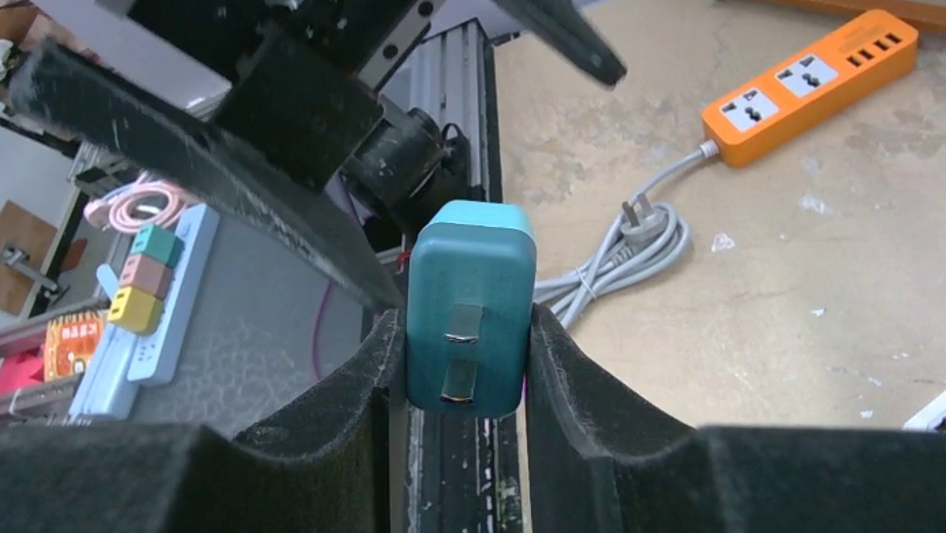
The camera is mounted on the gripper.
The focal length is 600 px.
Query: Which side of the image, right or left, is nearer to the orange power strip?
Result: right
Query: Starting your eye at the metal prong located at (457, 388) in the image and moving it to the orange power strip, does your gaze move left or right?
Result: right
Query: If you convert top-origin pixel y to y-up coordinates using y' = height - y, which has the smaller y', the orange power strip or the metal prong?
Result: the metal prong
